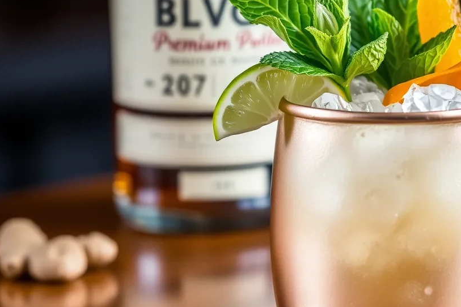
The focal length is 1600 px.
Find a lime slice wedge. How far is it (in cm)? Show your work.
Location: (263, 98)
Edges: (212, 119), (326, 78)
Apparent span = sqrt((326 - 212)^2 + (119 - 78)^2) = 121 px
Physical span ≈ 4.5 cm
Distance = focal length * physical span / apparent span = 1600 * 4.5 / 121 = 59.5 cm
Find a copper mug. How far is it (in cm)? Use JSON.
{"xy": [407, 242], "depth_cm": 54.2}
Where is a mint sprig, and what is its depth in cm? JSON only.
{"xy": [309, 30], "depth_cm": 55.4}
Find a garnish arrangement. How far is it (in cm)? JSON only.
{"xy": [371, 41], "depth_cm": 59.2}
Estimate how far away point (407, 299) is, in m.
0.55
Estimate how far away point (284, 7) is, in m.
0.57
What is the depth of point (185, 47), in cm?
77.9
